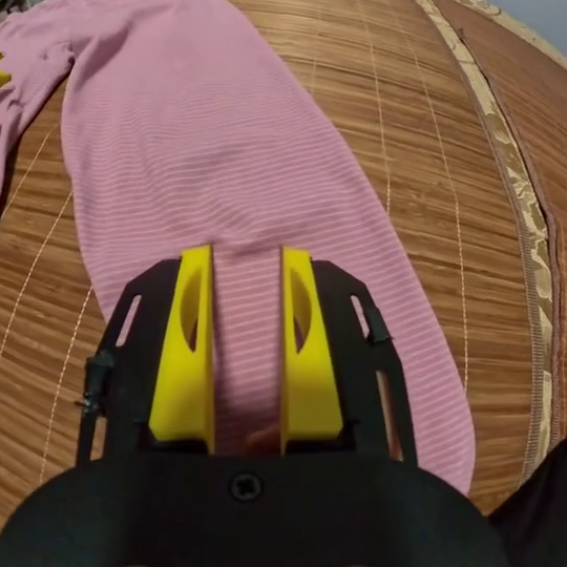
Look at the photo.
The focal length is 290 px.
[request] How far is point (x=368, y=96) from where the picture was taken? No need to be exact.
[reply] 0.26 metres
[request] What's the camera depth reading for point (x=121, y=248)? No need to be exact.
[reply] 0.17 metres
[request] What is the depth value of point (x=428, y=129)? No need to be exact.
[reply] 0.25 metres
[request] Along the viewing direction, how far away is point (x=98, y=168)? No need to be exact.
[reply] 0.19 metres
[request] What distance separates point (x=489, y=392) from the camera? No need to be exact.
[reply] 0.18 metres
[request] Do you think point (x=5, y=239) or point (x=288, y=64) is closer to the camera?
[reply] point (x=5, y=239)
